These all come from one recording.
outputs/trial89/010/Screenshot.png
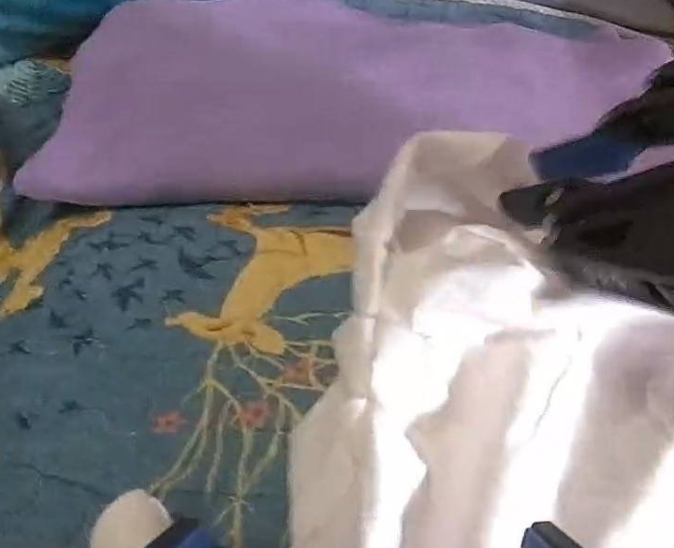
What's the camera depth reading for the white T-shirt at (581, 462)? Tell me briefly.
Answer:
Depth: 8.5 in.
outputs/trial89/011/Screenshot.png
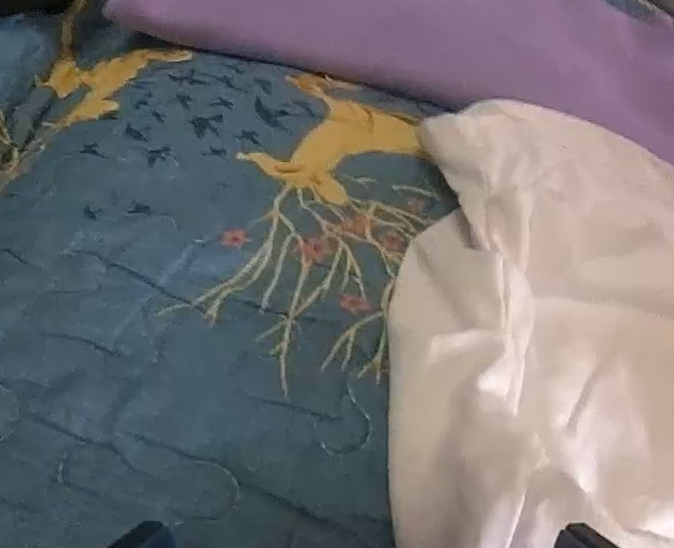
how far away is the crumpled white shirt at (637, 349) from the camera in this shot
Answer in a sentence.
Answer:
The crumpled white shirt at (637, 349) sits about 10.4 in away.
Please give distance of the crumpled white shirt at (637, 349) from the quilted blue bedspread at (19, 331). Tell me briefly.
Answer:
About 9.1 in apart.
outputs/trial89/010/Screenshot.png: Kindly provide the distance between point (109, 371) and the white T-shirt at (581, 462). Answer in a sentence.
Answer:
I get 6.7 in.
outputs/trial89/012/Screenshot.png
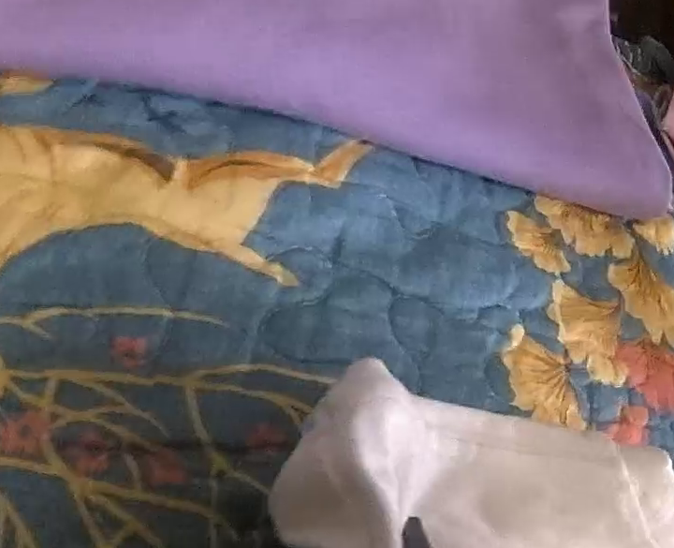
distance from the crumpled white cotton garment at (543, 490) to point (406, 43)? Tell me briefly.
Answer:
approx 6.1 in
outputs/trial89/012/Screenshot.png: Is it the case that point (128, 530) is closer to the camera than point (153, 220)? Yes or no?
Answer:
yes
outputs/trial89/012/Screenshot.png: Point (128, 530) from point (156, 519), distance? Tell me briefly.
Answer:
Roughly 0.3 in in a straight line.
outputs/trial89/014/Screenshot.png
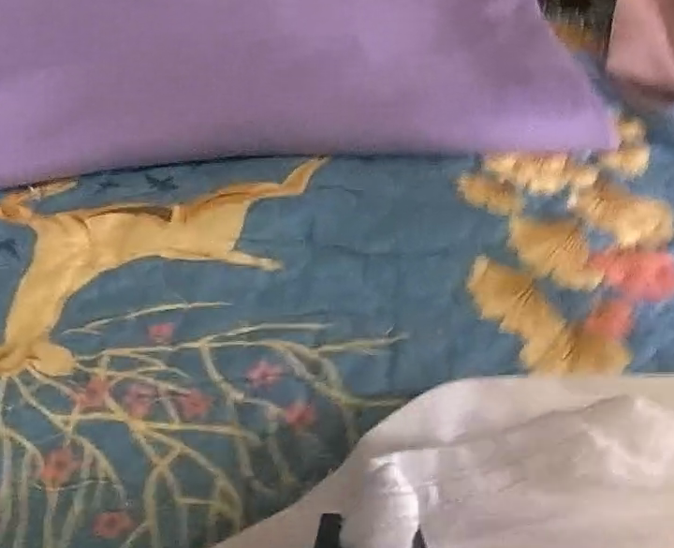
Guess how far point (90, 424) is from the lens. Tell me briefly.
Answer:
Looks like 7.9 in.
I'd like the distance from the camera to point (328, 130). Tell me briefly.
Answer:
Maybe 11.4 in.
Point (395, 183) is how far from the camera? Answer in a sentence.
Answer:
Its depth is about 11.6 in.
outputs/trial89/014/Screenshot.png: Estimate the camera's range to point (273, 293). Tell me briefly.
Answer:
9.8 in.
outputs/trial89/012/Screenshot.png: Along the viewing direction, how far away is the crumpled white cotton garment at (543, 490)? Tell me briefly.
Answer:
About 6.6 in from the camera.
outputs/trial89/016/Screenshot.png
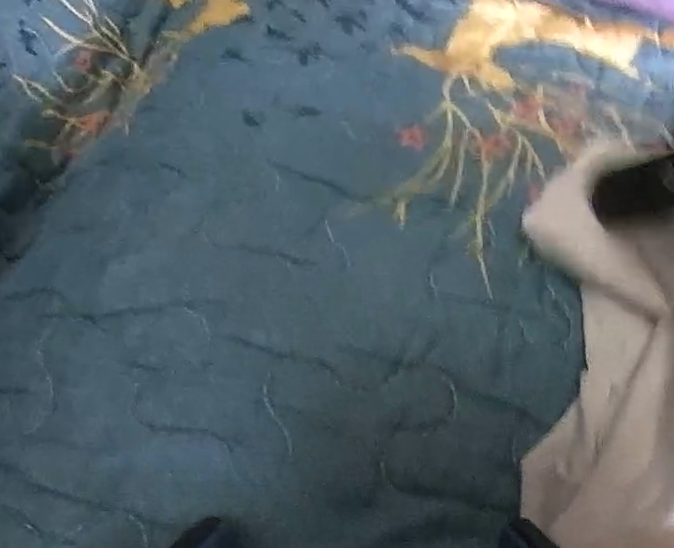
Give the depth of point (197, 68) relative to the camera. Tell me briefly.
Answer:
Maybe 10.6 in.
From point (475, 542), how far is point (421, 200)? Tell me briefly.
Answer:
About 4.4 in, straight-line.
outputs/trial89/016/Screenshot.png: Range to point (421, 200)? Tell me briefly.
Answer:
Roughly 9.0 in.
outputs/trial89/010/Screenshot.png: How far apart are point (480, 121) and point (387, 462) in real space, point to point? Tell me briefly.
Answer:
About 9.0 in, straight-line.
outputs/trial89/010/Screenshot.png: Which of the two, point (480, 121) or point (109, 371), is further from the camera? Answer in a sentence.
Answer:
It's point (480, 121).
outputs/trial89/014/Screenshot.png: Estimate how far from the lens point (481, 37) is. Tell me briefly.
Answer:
Roughly 14.3 in.
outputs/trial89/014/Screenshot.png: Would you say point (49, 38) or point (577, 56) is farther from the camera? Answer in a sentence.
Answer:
Point (577, 56) is more distant.
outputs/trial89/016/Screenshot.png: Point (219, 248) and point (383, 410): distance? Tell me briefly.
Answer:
Estimated: 2.8 in.
